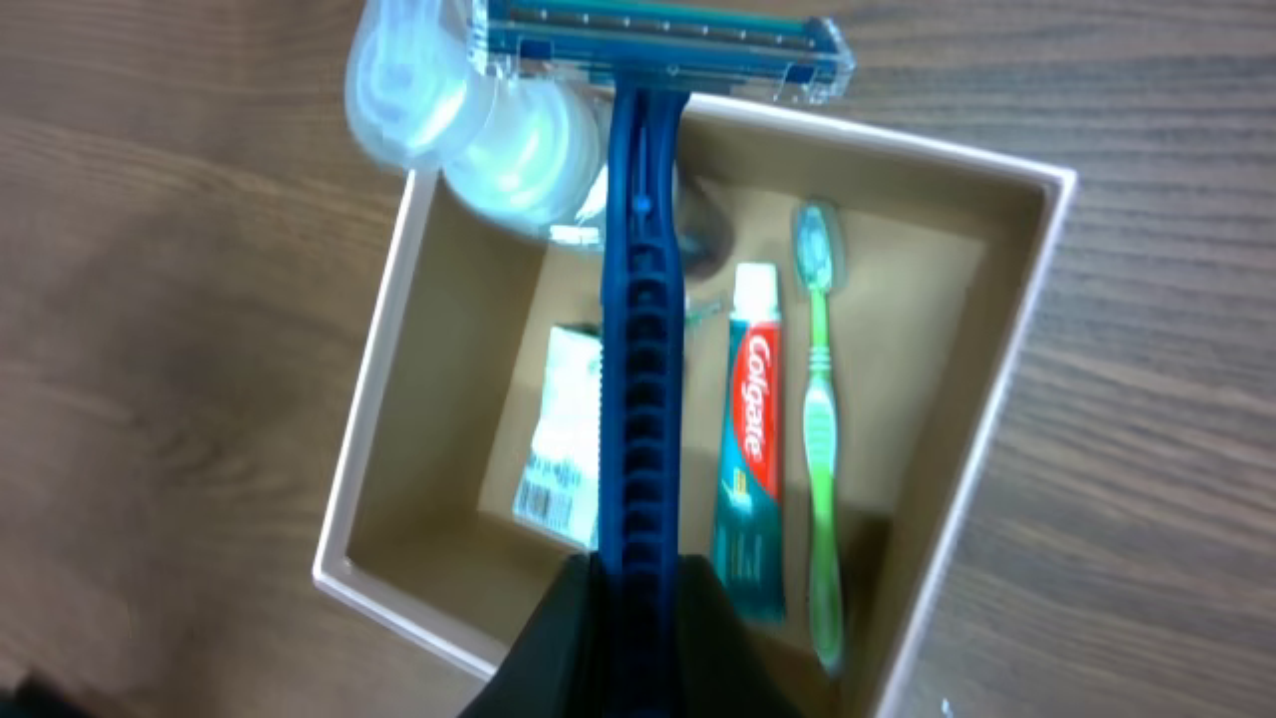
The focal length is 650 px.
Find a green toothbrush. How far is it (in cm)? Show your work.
Location: (818, 232)
Opposite edges: (818, 202), (818, 657)
Span in pixels = 657 − 202 = 455 px
Physical span ≈ 18.6 cm
Distance = focal length × physical span / span in pixels = 650 × 18.6 / 455 = 26.6 cm
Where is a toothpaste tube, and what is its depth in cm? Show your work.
Location: (746, 515)
Opposite edges: (744, 264), (749, 617)
Span in pixels = √((749 − 744)² + (617 − 264)²) = 353 px
Physical span ≈ 14.6 cm
Distance = focal length × physical span / span in pixels = 650 × 14.6 / 353 = 26.9 cm
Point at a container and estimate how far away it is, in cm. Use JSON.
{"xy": [427, 559], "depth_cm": 26.0}
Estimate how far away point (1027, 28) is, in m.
0.244
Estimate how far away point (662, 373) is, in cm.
7.9
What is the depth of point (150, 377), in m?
0.396
